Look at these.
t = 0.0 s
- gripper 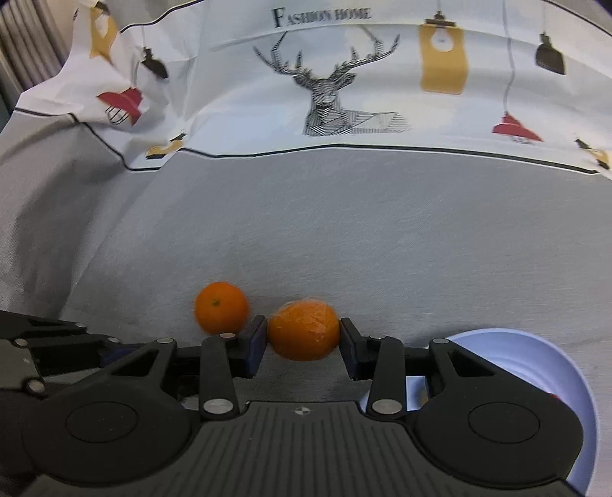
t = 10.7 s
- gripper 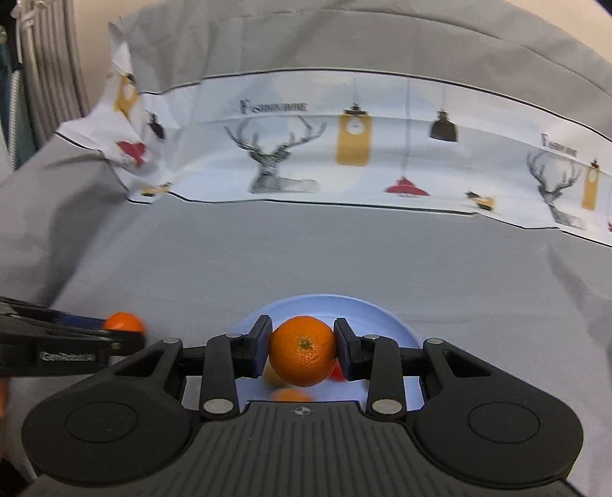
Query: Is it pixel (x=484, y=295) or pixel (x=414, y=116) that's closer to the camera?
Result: Pixel (x=484, y=295).
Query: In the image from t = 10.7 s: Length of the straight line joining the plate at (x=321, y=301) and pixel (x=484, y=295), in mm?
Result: 209 millimetres.
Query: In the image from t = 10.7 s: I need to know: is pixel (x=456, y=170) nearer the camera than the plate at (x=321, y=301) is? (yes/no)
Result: No.
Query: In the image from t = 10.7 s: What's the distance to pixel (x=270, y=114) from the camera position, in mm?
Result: 507 millimetres.
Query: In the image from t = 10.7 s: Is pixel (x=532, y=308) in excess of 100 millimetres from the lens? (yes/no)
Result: Yes.
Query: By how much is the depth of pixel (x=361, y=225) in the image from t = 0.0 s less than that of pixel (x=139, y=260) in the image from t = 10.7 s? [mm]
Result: 136 millimetres.
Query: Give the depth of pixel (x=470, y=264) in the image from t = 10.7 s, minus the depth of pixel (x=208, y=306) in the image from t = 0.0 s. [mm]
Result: 162 millimetres.
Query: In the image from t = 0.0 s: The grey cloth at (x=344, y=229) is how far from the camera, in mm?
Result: 234 millimetres.
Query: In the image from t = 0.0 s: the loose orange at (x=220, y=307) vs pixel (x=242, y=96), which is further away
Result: Pixel (x=242, y=96).
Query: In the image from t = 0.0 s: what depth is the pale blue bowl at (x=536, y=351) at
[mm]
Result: 134 millimetres.
